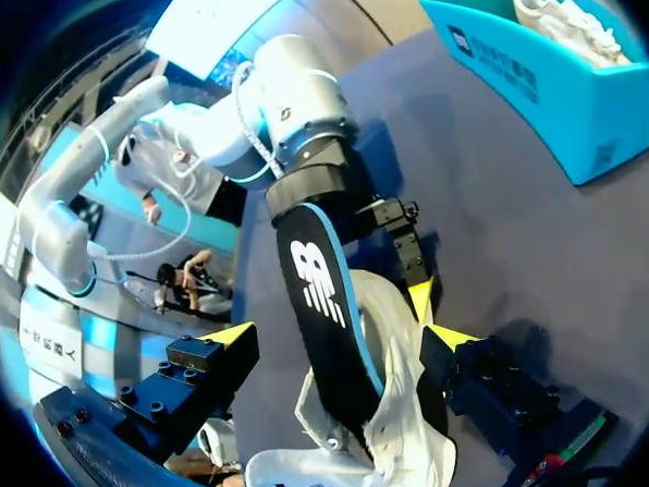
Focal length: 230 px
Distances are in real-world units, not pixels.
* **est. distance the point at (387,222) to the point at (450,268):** 3.5 inches
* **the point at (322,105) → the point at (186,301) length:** 74.8 inches
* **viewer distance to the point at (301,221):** 5.7 inches
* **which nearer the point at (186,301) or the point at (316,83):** The point at (316,83)
